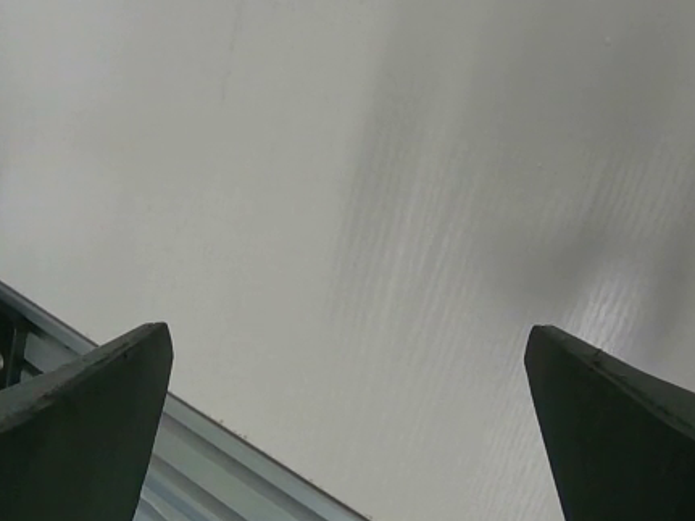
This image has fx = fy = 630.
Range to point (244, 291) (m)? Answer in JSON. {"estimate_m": 0.339}
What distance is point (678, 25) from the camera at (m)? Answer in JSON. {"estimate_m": 0.229}
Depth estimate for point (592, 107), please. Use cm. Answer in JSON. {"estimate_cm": 24.6}
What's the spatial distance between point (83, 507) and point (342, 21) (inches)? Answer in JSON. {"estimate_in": 9.6}
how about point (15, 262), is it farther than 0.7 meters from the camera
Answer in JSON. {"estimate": false}
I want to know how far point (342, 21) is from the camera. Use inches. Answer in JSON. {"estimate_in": 11.5}
